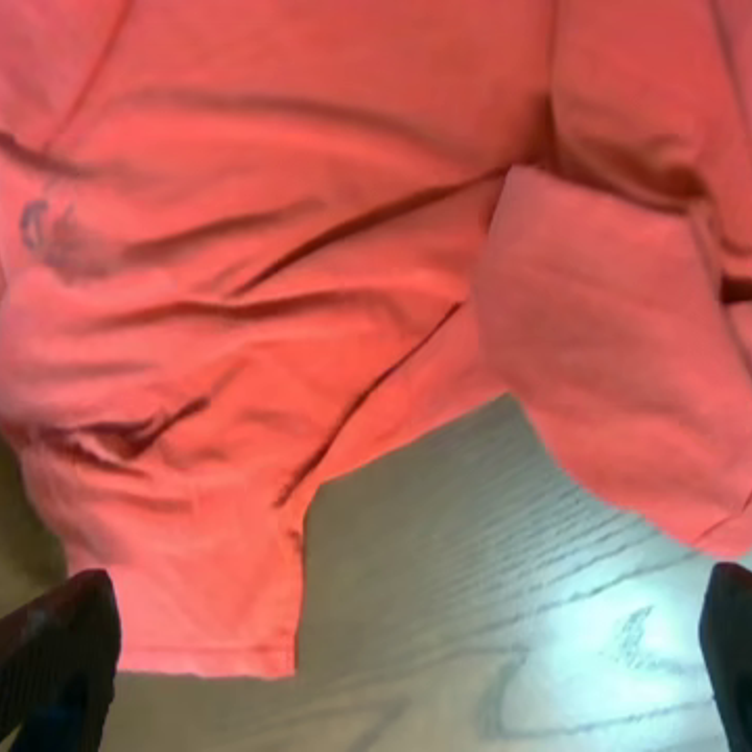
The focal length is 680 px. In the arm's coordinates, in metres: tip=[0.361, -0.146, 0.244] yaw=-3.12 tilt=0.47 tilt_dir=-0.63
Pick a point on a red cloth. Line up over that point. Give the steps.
Red cloth: at (343, 216)
Spot straight below the gripper: (594, 385)
Error right in the picture ≈ -0.139 m
Error up in the picture ≈ 0.077 m
Picture right, in the arm's axes = (cos(yaw), sin(yaw)) = (cos(-3.12), sin(-3.12)) = (-1.000, -0.022)
Picture up, in the arm's axes = (-sin(yaw), cos(yaw)) = (0.022, -1.000)
Move = error right × picture right + error up × picture up = -0.139 × (-1.000, -0.022) + 0.077 × (0.022, -1.000) = (0.141, -0.074) m
Target = tip + move = (0.361, -0.146) + (0.141, -0.074) = (0.502, -0.220) m
Length of the move = √(0.141² + (-0.074)²) = 0.159 m
Lined up before moving (within 0.02 m)? 0.159 ≥ 0.02, so no
